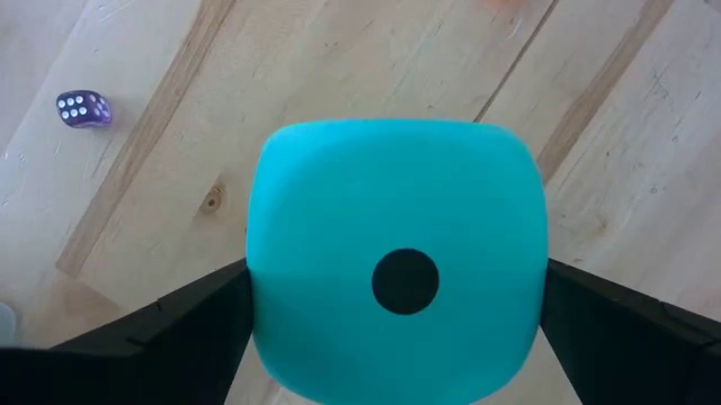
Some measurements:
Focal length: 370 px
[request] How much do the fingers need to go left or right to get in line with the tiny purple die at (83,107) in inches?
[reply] left by 5.0
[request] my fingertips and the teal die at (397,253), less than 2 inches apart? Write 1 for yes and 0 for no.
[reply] 1
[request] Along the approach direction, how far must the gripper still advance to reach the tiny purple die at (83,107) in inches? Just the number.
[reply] 2.3
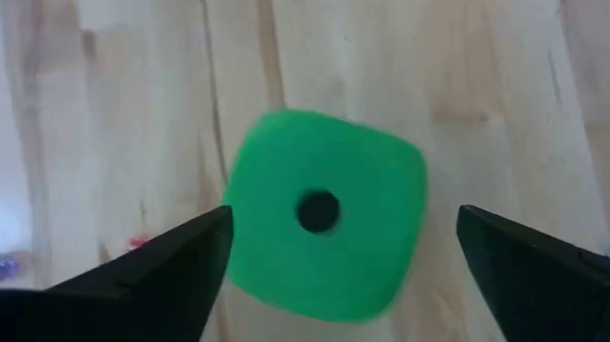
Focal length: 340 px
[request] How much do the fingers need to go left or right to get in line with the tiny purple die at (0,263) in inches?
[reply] left by 8.1
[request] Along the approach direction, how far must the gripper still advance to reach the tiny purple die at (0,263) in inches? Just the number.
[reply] 2.9
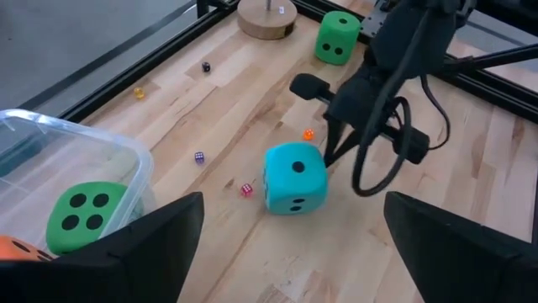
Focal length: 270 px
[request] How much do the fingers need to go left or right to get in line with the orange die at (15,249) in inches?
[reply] left by 8.4
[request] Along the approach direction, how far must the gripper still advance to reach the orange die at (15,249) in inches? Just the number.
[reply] 3.1
